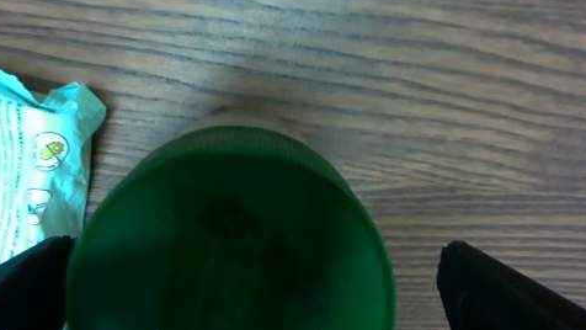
how do i move the hand so it points straight at the green-lidded jar, left/right and up/down
Left by 0.5 centimetres; up by 1.2 centimetres.

